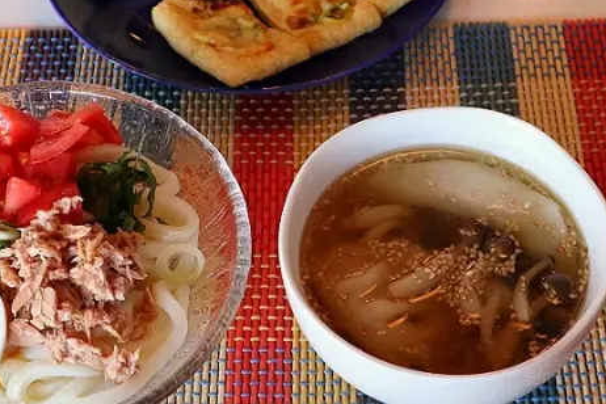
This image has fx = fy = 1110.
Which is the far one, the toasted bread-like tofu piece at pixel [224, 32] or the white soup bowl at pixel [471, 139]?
toasted bread-like tofu piece
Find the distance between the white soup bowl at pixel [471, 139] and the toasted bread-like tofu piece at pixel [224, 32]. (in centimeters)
14
